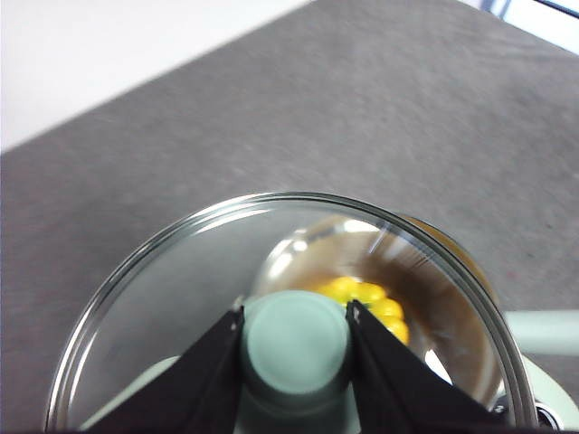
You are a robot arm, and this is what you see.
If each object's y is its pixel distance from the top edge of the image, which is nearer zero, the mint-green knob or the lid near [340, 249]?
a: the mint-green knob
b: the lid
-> b
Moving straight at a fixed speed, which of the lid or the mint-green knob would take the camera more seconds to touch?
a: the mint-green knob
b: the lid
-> b
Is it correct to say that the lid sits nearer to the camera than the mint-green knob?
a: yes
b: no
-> b
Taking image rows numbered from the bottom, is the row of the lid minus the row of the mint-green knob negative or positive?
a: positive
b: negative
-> a
